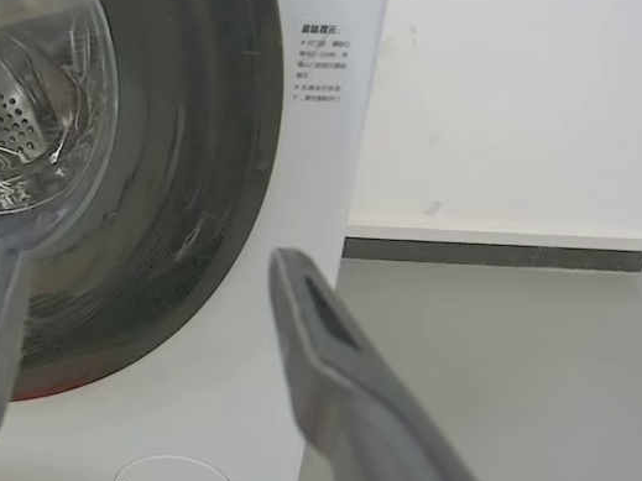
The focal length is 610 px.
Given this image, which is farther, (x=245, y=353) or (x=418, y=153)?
(x=418, y=153)

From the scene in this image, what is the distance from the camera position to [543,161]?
1.153m

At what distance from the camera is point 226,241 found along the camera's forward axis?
38.6cm

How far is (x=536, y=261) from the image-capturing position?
125.0 cm

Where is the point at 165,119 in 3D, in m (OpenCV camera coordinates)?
(-0.091, -0.074, 0.357)

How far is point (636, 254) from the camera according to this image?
4.157ft

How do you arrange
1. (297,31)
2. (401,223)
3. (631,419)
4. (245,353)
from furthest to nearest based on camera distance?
(401,223) > (631,419) > (245,353) > (297,31)

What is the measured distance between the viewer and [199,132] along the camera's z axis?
14.03 inches

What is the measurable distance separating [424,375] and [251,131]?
0.663 meters

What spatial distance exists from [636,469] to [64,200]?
757 mm

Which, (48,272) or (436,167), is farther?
(436,167)

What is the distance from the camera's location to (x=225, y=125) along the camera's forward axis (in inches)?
13.86

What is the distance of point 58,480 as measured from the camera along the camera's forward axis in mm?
560

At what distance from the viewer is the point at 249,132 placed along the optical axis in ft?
1.159

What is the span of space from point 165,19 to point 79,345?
0.240 meters

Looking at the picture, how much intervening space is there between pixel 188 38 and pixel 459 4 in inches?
29.84

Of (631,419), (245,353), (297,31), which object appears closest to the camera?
(297,31)

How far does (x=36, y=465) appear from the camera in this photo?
0.546m

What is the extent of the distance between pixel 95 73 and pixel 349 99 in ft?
0.536

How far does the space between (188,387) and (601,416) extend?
626mm

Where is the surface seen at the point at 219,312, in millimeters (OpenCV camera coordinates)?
(-77, 55, 474)

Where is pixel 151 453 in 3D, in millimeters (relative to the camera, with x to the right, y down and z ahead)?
(-153, 197, 551)

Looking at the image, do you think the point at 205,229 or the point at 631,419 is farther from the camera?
the point at 631,419
